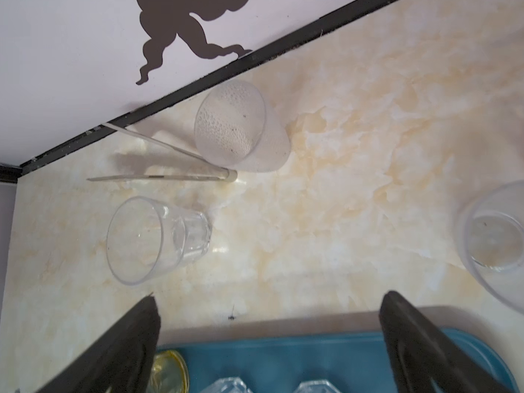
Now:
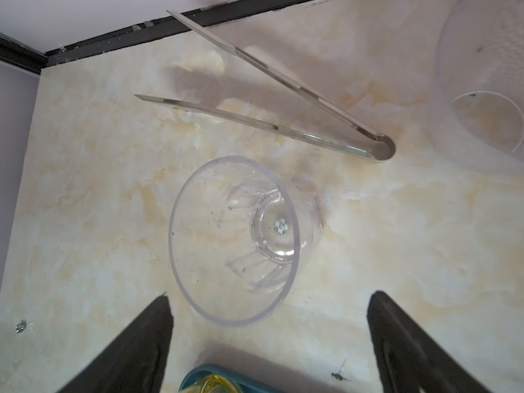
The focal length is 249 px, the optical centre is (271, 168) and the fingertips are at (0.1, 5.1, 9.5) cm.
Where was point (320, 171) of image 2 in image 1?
[205, 196]
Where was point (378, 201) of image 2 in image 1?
[235, 203]
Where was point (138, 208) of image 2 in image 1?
[101, 258]
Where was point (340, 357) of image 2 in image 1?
[231, 305]
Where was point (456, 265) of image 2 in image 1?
[274, 225]
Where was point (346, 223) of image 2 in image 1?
[222, 222]
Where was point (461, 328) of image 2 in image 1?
[281, 259]
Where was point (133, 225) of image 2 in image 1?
[99, 272]
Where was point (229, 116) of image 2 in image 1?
[151, 177]
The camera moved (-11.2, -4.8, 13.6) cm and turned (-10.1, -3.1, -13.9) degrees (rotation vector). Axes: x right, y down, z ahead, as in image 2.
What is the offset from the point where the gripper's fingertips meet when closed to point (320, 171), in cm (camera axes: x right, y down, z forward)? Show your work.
In image 1: (205, 196)
Lens distortion: small
Without the rotation = (205, 196) rotated by (10.1, 3.1, 13.9) degrees = (220, 137)
Parallax in x = 220 - 320 = -100 px
Pixels from centre = 220 - 271 = -51 px
Depth = (focal length · move right - pixels from centre · move ahead) / parallax = (249 · (-11.2) - (-51) · 13.6) / (-100) = (-2788.8 - (-693.6)) / (-100) = -2095.2 / (-100) = 21.0 cm
Right of the camera = (x - centre x) · depth / focal length = (320 - 271) · 21.0 / 249 = 4.1 cm
Down from the camera = (y - centre y) · depth / focal length = (171 - 168) · 21.0 / 249 = 0.3 cm
From the fingertips = (right, down, depth) - fingertips = (4.1, 0.3, 21.0) - (0.1, 5.1, 9.5) = (4.0, -4.8, 11.5) cm
Between the fingers? no
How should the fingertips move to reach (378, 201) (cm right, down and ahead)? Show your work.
In image 1: (235, 203)
Lens distortion: small
Without the rotation = (235, 203) rotated by (10.1, 3.1, 13.9) degrees = (247, 151)
Parallax in x = 247 - 378 = -131 px
Pixels from centre = 247 - 271 = -24 px
Depth = (focal length · move right - pixels from centre · move ahead) / parallax = (249 · (-11.2) - (-24) · 13.6) / (-131) = (-2788.8 - (-326.4)) / (-131) = -2462.4 / (-131) = 18.8 cm
Right of the camera ≈ 8.2 cm
Down from the camera ≈ 2.3 cm
From the fingertips = (right, down, depth) - fingertips = (8.2, 2.3, 18.8) - (0.1, 5.1, 9.5) = (8.1, -2.8, 9.3) cm
Between the fingers? no
